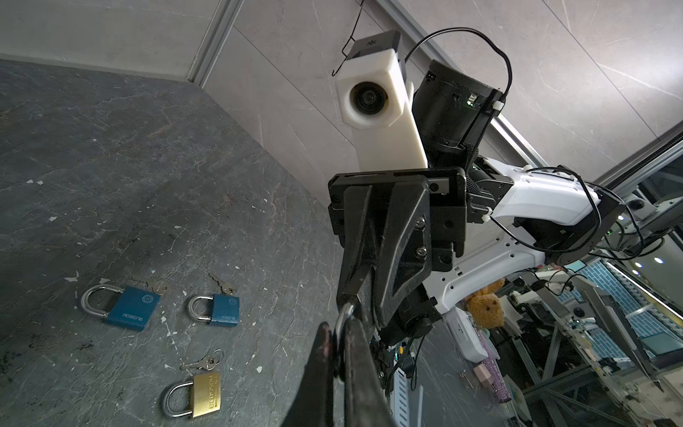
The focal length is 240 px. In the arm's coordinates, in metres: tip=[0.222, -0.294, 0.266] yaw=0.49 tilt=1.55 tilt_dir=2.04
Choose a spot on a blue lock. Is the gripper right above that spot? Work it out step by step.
Blue lock: pixel (224, 316)
Spot straight below the gripper: below the picture
Error right in the picture: about -0.010 m
Error up in the picture: about 0.151 m
Picture right, in the arm's axes = (cos(yaw), sin(yaw)) = (cos(0.49), sin(0.49)) = (0.882, 0.471)
Picture up, in the arm's axes = (-sin(yaw), cos(yaw)) = (-0.471, 0.882)
Move = error right * picture right + error up * picture up = -0.010 * (0.882, 0.471) + 0.151 * (-0.471, 0.882) = (-0.080, 0.128) m
Goal = tip + move = (0.222, -0.294) + (-0.080, 0.128) = (0.142, -0.166) m
Length of the move = sqrt((-0.080)^2 + 0.128^2) = 0.151 m
Lined up (within 0.02 m)? 0.151 >= 0.02, so no
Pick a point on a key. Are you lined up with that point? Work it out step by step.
Key: pixel (226, 289)
Spot straight below the gripper: below the picture
Error right in the picture: about -0.021 m
Error up in the picture: about 0.194 m
Picture right, in the arm's axes = (cos(yaw), sin(yaw)) = (cos(0.49), sin(0.49)) = (0.882, 0.471)
Picture up, in the arm's axes = (-sin(yaw), cos(yaw)) = (-0.471, 0.882)
Move = error right * picture right + error up * picture up = -0.021 * (0.882, 0.471) + 0.194 * (-0.471, 0.882) = (-0.110, 0.161) m
Goal = tip + move = (0.222, -0.294) + (-0.110, 0.161) = (0.112, -0.133) m
Length of the move = sqrt((-0.110)^2 + 0.161^2) = 0.195 m
Lined up (within 0.02 m)? 0.195 >= 0.02, so no
